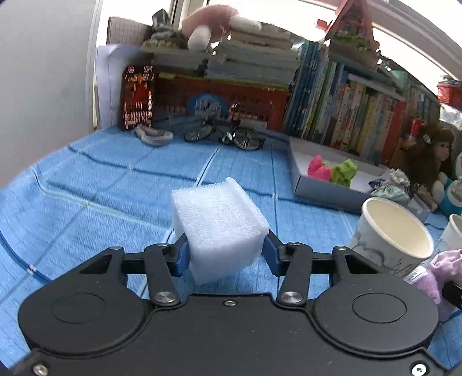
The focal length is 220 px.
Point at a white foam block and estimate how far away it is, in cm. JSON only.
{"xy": [219, 220], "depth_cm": 13.5}
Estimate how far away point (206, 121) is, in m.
0.497
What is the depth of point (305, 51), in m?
0.442
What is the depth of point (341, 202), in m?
0.305
